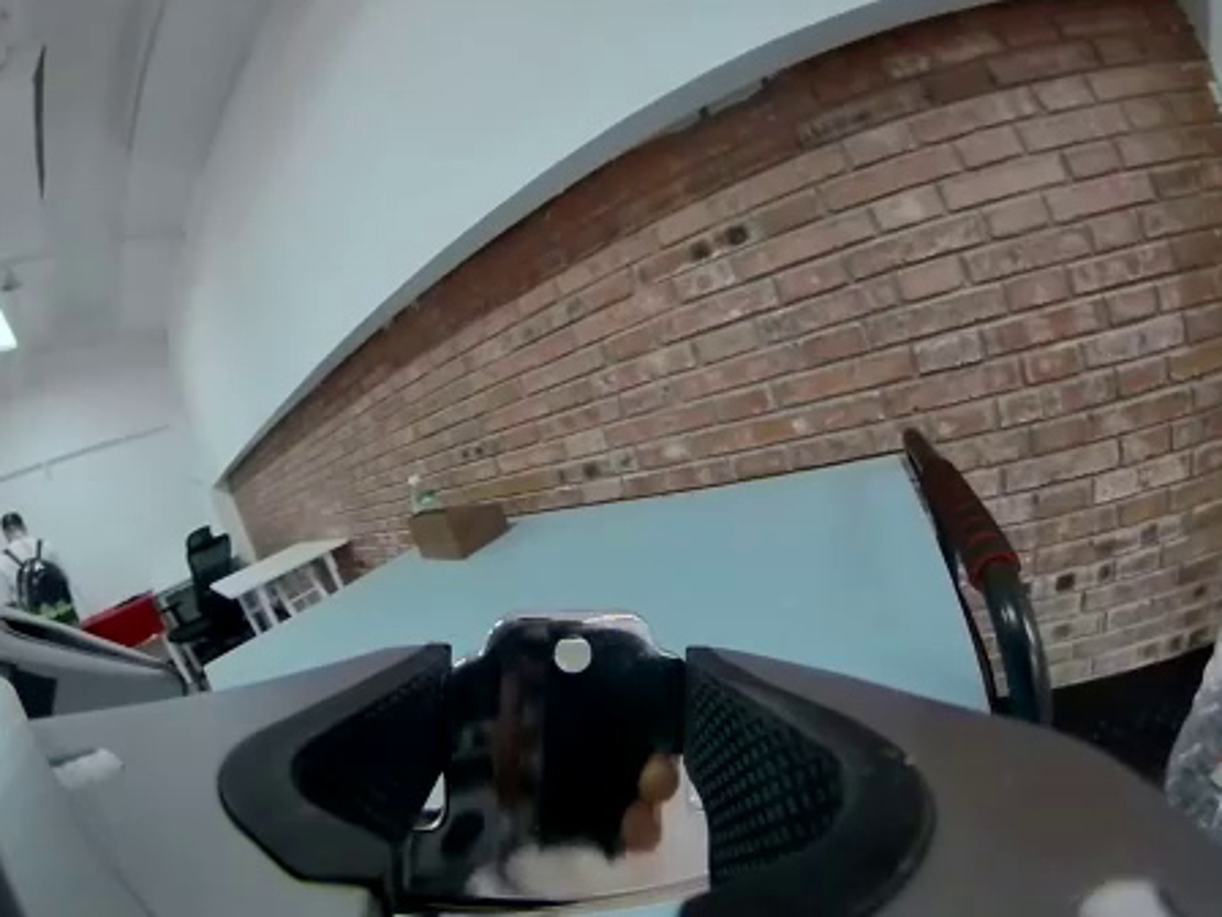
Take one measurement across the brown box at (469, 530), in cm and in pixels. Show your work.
Actual span ≈ 21.9 cm
Edges: (416, 538), (505, 526)
Apparent span = √((505 - 416)² + (538 - 526)²) = 90 px
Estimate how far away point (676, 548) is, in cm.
59.1
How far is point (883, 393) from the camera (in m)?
0.572
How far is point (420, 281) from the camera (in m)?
0.951
